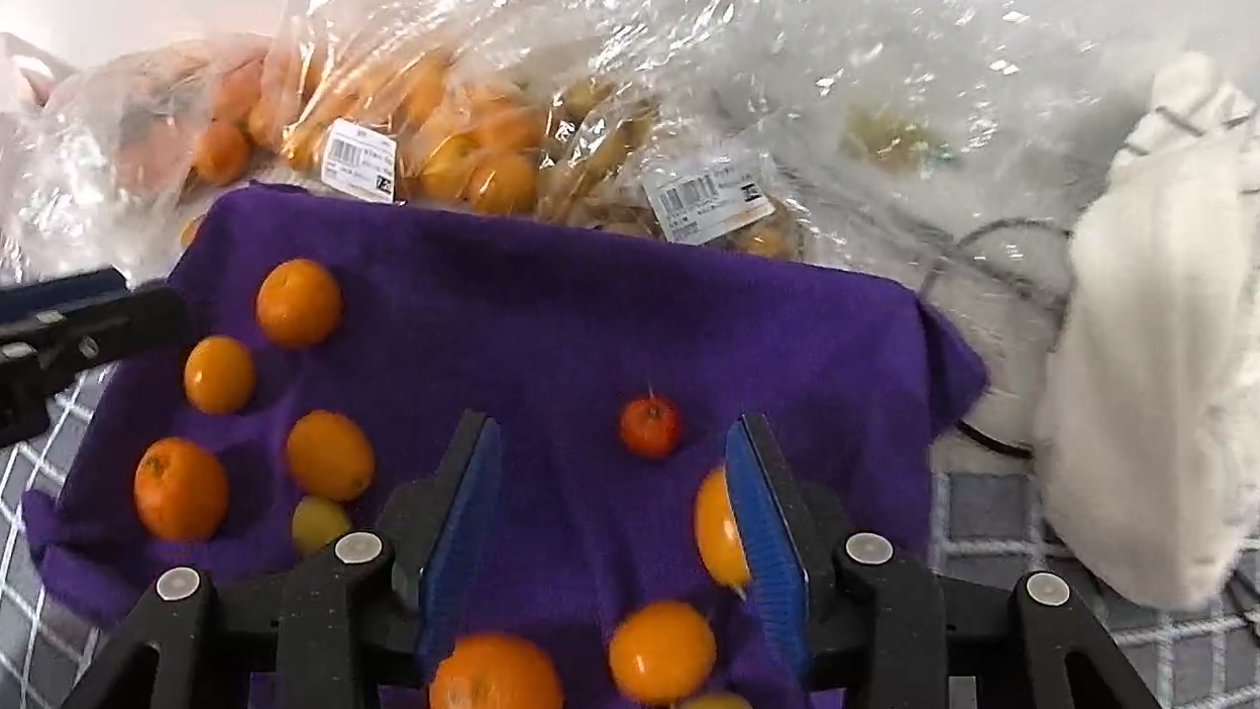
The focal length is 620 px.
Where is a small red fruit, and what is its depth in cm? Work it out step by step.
Position in the image: (648, 424)
Edge pixels: (622, 413), (678, 441)
Size in the image = √((678 − 622)² + (441 − 413)²) = 63 px
Real size ≈ 2.3 cm
Distance = focal length × real size / size in the image = 620 × 2.3 / 63 = 22.6 cm
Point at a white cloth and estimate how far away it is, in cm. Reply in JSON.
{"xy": [1119, 429], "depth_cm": 16.5}
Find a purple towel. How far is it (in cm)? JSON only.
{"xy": [530, 324], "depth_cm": 25.8}
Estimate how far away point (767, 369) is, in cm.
23.5
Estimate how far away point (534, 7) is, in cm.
28.5
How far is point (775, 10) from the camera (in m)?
0.25
